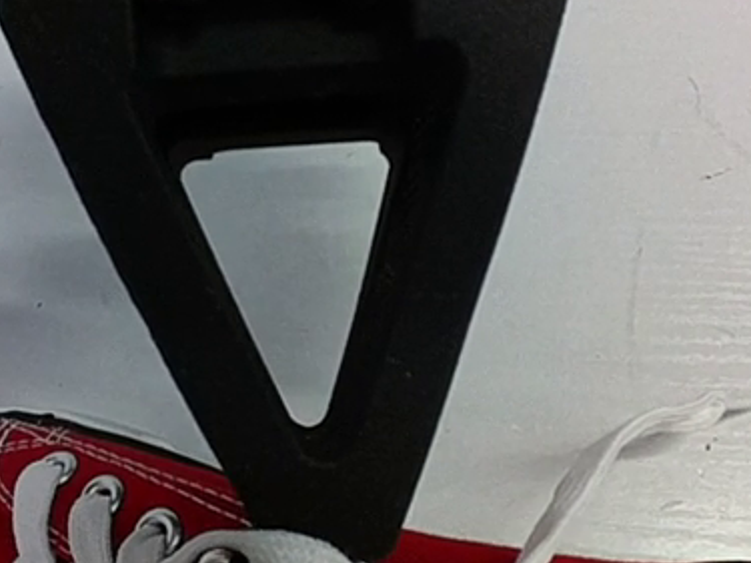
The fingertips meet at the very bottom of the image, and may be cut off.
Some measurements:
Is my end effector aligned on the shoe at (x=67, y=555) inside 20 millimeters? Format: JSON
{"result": false}

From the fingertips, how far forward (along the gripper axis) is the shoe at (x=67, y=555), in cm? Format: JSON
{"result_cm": 1.3}

